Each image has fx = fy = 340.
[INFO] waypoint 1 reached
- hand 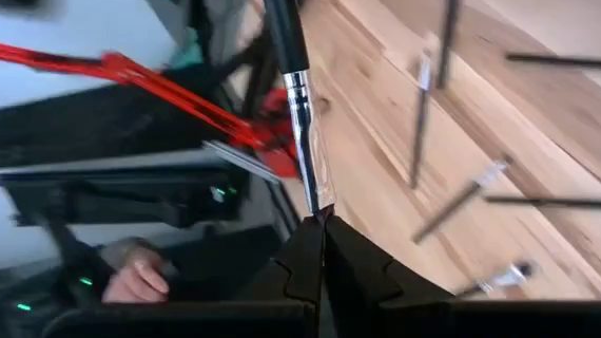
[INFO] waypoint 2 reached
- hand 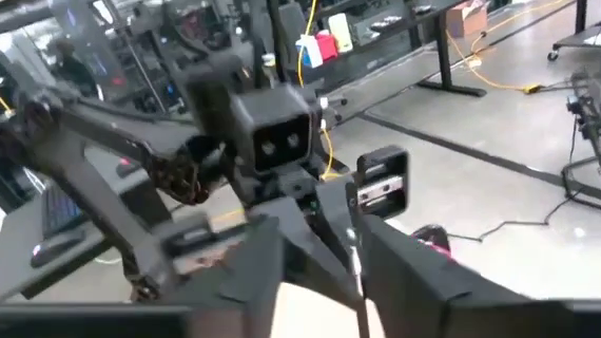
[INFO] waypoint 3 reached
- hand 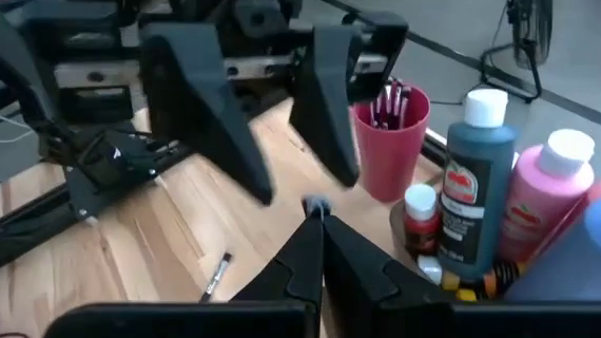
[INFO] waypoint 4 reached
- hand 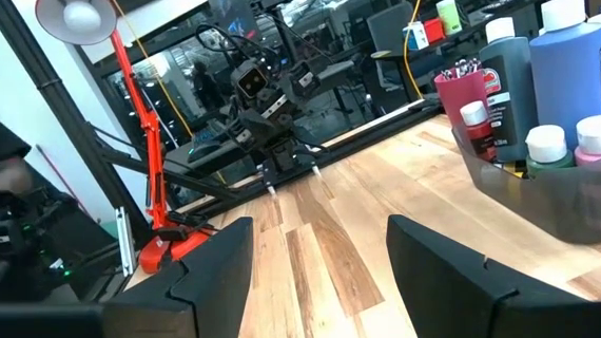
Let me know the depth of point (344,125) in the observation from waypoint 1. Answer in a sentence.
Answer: The photo places point (344,125) in the observation from waypoint 1 at a depth of 453 mm.
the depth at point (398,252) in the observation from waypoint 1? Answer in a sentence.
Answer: From where the picture was taken, point (398,252) in the observation from waypoint 1 is about 401 mm away.
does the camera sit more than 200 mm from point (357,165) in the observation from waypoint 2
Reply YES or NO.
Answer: YES
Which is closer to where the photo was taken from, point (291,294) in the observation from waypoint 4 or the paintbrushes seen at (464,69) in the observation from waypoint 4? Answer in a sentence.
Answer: Between point (291,294) in the observation from waypoint 4 and the paintbrushes seen at (464,69) in the observation from waypoint 4, the lens is nearest to point (291,294) in the observation from waypoint 4.
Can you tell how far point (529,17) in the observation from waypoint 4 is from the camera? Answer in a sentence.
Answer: Along the camera's viewing axis, point (529,17) in the observation from waypoint 4 is 2283 mm out.
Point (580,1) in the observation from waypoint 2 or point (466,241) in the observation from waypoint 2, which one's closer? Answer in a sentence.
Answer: In the comparison between point (466,241) in the observation from waypoint 2 and point (580,1) in the observation from waypoint 2, the closer to the camera is point (466,241) in the observation from waypoint 2.
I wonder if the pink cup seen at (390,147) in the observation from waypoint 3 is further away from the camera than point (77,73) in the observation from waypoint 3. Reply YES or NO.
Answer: YES
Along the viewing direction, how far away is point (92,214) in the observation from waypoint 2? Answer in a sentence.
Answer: The z-distance from the camera to point (92,214) in the observation from waypoint 2 is 461 mm.
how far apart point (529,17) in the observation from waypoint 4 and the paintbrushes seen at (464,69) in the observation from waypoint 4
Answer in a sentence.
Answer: The straight-line distance between point (529,17) in the observation from waypoint 4 and the paintbrushes seen at (464,69) in the observation from waypoint 4 is 2345 mm.
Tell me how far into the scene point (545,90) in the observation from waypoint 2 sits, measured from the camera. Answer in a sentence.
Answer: The distance from the camera to point (545,90) in the observation from waypoint 2 is 2522 mm.
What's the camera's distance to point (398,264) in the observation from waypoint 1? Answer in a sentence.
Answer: Point (398,264) in the observation from waypoint 1 sits 72 mm from the camera.
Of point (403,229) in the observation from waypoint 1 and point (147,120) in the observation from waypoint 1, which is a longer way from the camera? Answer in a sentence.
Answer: Between point (403,229) in the observation from waypoint 1 and point (147,120) in the observation from waypoint 1, the more distant from the lens is point (147,120) in the observation from waypoint 1.
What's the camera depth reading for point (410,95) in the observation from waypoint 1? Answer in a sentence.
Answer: Looking through the camera, point (410,95) in the observation from waypoint 1 is about 355 mm away.
